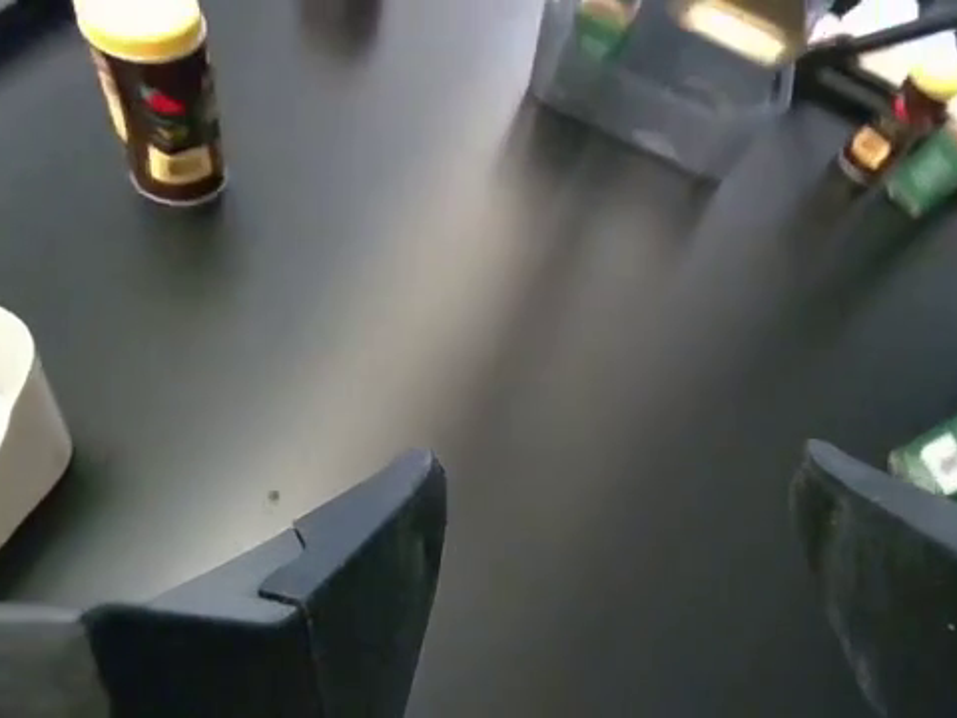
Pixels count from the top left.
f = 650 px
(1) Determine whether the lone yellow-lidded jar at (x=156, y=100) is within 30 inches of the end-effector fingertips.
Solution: Yes
